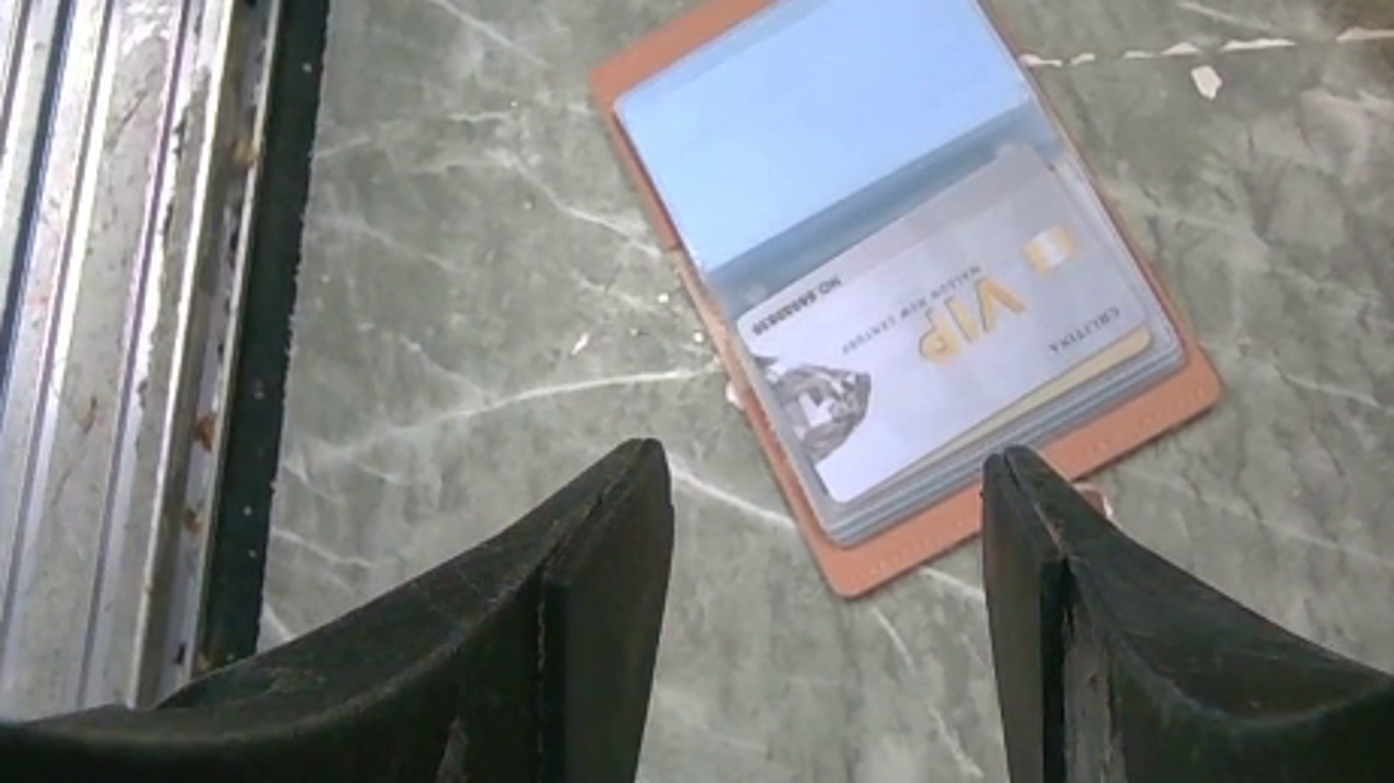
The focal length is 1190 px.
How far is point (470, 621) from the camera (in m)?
0.090
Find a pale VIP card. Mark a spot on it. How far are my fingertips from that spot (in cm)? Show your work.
Where the fingertips would meet: pixel (844, 458), depth ≈ 14.9 cm
Pale VIP card: pixel (890, 355), depth ≈ 28.7 cm
Ahead = object depth − fingertip depth = 28.7 − 14.9 = 13.8 cm
Right of the fingertips ≈ 0.8 cm
Down from the fingertips ≈ -0.9 cm
Straight-line distance = √(ahead² + right² + down²) = √(13.8² + 0.8² + (-0.9)²) = 13.9 cm
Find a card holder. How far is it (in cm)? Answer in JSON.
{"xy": [917, 285], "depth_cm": 29.0}
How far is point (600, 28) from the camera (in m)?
0.338
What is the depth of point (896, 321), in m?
0.289
